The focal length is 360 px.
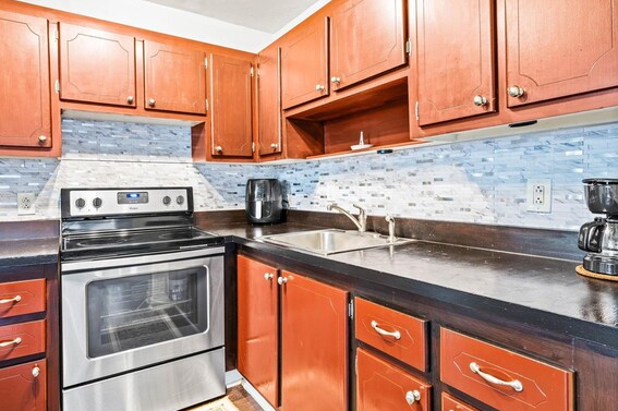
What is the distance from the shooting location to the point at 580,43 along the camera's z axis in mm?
964

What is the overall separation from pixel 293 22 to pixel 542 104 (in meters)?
2.07

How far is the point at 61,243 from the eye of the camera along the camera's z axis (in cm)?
179

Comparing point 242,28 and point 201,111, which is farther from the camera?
point 242,28

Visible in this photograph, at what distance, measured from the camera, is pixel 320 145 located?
2430 mm

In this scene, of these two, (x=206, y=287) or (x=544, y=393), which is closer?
(x=544, y=393)

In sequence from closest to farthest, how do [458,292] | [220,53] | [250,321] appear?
[458,292] → [250,321] → [220,53]

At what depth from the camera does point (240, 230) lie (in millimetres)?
2274

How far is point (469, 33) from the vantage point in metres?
1.21

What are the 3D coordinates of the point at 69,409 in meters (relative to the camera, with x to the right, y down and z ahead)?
(-1.10, 0.94, 1.63)

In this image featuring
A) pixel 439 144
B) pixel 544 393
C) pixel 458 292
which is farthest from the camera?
pixel 439 144

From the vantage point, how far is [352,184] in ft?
7.33

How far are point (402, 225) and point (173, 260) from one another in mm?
1207

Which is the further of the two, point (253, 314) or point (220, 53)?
point (220, 53)

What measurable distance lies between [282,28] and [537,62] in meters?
2.16

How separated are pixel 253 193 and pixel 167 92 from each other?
0.88 metres

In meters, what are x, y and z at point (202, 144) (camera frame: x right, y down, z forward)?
(-0.73, -0.42, 2.40)

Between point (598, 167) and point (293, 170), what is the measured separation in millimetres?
1878

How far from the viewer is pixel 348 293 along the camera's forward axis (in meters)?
1.32

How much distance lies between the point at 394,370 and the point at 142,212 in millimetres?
1839

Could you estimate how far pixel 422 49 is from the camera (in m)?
1.37

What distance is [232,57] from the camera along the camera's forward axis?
95.1 inches

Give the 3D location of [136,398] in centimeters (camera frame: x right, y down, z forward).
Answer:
(-87, 97, 180)
